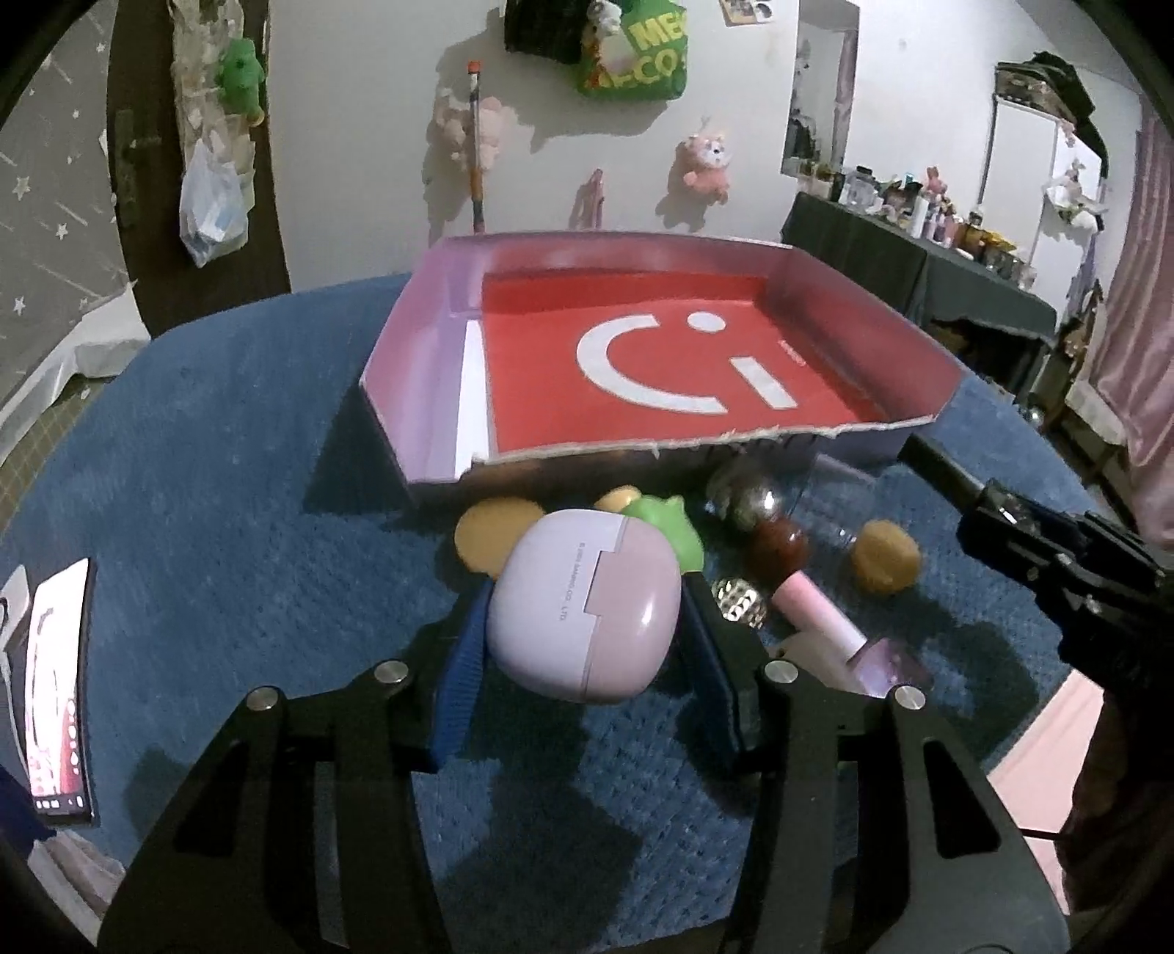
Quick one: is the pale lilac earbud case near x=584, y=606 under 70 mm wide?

Yes

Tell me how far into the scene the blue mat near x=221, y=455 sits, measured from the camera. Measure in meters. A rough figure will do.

That's 0.22 m.

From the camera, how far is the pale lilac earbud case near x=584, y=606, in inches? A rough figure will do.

Roughly 4 in.

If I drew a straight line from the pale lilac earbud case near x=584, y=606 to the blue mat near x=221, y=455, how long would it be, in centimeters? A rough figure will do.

Estimated: 26 cm.

